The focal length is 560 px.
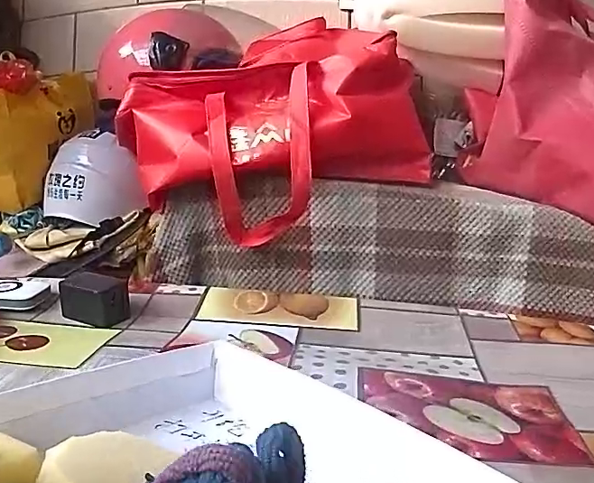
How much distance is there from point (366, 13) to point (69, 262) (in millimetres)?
571

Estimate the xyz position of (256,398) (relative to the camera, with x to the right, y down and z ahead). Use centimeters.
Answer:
(-2.4, 9.4, 32.6)

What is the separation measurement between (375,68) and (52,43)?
2.421 feet

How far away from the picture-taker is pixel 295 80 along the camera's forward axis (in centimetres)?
67.6

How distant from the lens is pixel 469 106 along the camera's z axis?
803mm

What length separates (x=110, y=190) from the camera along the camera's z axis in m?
0.84

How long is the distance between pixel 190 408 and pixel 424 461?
16.1 centimetres

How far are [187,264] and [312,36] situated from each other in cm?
36.7

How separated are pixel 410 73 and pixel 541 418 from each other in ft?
1.71

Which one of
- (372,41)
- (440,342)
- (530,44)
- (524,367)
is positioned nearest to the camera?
(524,367)

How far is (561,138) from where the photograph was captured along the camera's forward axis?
62.8cm

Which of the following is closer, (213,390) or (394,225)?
(213,390)

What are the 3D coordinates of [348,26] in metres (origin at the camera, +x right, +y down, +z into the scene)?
(0.107, -0.407, 0.993)

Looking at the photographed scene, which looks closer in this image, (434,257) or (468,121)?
(434,257)

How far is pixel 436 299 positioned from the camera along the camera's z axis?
0.69 metres

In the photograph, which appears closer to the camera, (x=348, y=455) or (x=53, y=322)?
(x=348, y=455)

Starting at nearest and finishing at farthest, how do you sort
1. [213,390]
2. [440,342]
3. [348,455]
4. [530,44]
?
[348,455], [213,390], [440,342], [530,44]

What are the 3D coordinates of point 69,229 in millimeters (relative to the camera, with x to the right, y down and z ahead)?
(-354, -28, 828)

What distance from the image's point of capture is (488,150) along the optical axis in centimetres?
71.7

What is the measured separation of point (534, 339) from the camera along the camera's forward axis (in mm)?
504

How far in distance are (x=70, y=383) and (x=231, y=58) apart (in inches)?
26.36

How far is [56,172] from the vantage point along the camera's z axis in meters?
0.84

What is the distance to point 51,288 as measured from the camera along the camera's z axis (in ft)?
1.89
